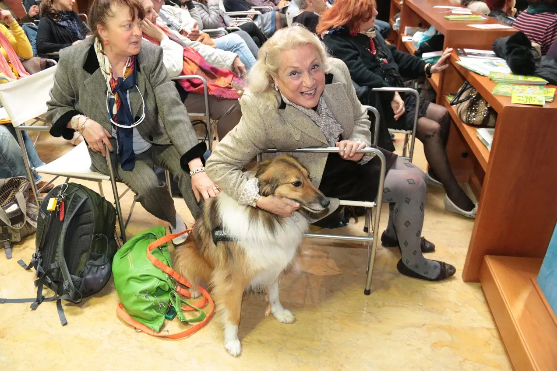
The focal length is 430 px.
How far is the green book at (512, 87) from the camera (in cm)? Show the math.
Edges: (494, 87), (554, 95)
Physical span ≈ 26.8 cm
Span in the image = √((554 − 494)² + (95 − 87)²) = 61 px
Distance = focal length × physical span ÷ span in the image = 430 × 26.8 ÷ 61 = 188.9 cm
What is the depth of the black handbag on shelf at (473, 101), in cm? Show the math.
Edges: (458, 89), (493, 127)
Physical span ≈ 28.2 cm
Span in the image = √((493 − 458)² + (127 − 89)²) = 52 px
Distance = focal length × physical span ÷ span in the image = 430 × 28.2 ÷ 52 = 233.2 cm
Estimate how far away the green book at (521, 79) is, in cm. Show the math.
Edges: (488, 76), (547, 81)
Physical span ≈ 28.4 cm
Span in the image = √((547 − 488)² + (81 − 76)²) = 59 px
Distance = focal length × physical span ÷ span in the image = 430 × 28.4 ÷ 59 = 207.0 cm
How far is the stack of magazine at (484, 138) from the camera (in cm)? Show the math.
Edges: (488, 128), (488, 150)
Physical span ≈ 11.6 cm
Span in the image = 150 − 128 = 22 px
Distance = focal length × physical span ÷ span in the image = 430 × 11.6 ÷ 22 = 226.7 cm
